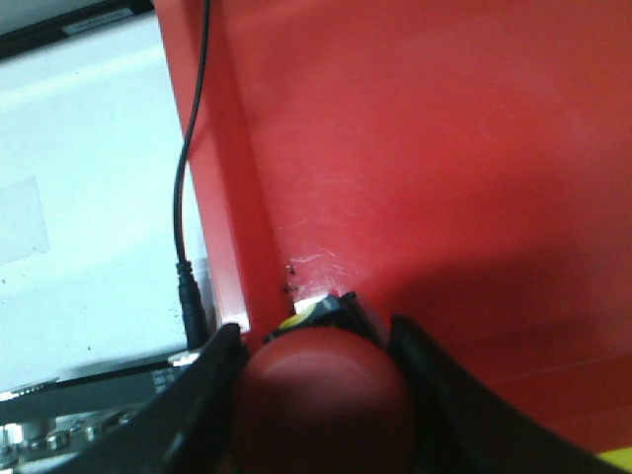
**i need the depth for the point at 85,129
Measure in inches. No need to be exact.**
10

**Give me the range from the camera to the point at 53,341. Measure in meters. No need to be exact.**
0.25

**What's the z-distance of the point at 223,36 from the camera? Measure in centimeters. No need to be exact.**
25

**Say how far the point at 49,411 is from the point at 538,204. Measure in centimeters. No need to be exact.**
22

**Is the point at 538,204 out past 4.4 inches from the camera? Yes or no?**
yes

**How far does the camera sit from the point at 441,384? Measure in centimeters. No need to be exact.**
8

